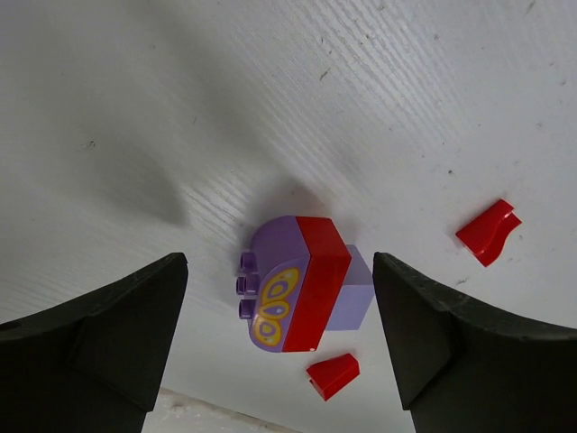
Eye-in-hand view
### Distance of the surface at (x=521, y=89) from camera < 360mm? Write 1 for yes and 0 for no.
1

### Distance of the surface at (x=508, y=395) from camera < 30mm? Write 1 for yes and 0 for no.
0

### Distance of the surface at (x=97, y=146) from camera < 90mm? Write 1 for yes and 0 for no.
0

### Distance of the surface at (x=257, y=78) from camera < 78mm? Write 1 for yes and 0 for no.
0

